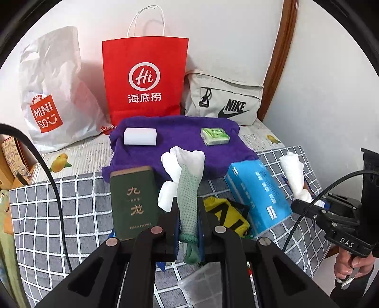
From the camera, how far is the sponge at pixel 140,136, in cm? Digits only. 33.5
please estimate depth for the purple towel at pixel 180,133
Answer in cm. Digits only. 41.8
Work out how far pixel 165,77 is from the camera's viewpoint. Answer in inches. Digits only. 13.4
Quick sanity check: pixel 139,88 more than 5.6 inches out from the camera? Yep
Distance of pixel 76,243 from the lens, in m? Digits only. 0.176
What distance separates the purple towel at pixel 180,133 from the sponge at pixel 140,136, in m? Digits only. 0.127
